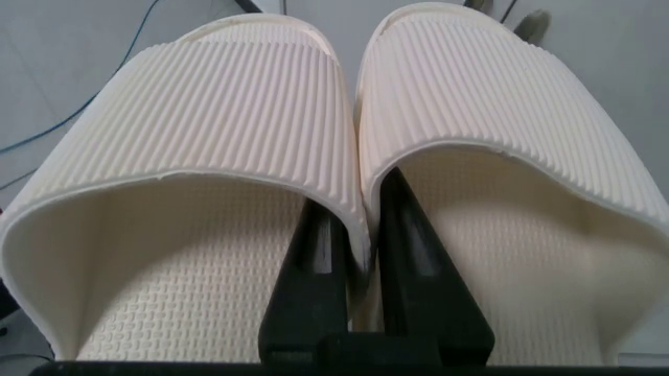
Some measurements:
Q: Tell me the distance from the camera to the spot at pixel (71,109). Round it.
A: roughly 102 cm
